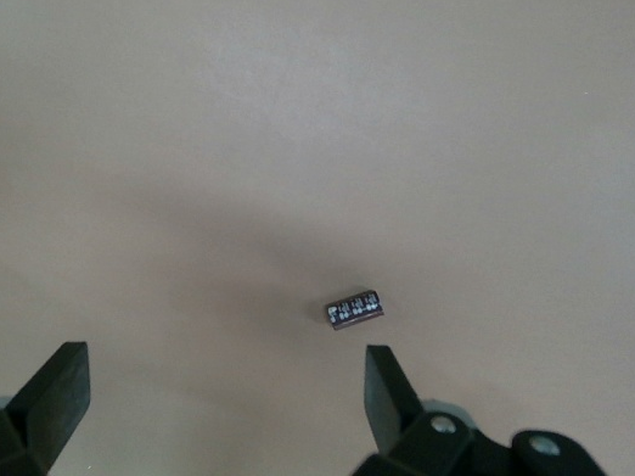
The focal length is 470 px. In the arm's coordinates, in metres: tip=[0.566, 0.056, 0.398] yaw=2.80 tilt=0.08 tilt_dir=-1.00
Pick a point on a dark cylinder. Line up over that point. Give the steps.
Dark cylinder: at (355, 311)
Going straight down, the gripper lands at: (271, 212)
Offset right in the picture ~ 0.097 m
Offset up in the picture ~ -0.111 m
Picture right, in the arm's axes = (cos(yaw), sin(yaw)) = (cos(2.80), sin(2.80)) = (-0.942, 0.335)
Picture up, in the arm's axes = (-sin(yaw), cos(yaw)) = (-0.335, -0.942)
Move = offset right * picture right + offset up * picture up = 0.097 * (-0.942, 0.335) + (-0.111) * (-0.335, -0.942) = (-0.054, 0.137) m
Target = tip + move = (0.566, 0.056) + (-0.054, 0.137) = (0.512, 0.193) m
Distance to move = sqrt((-0.054)**2 + 0.137**2) = 0.147 m
Already lined up (within 0.02 m)? 0.147 >= 0.02, so no
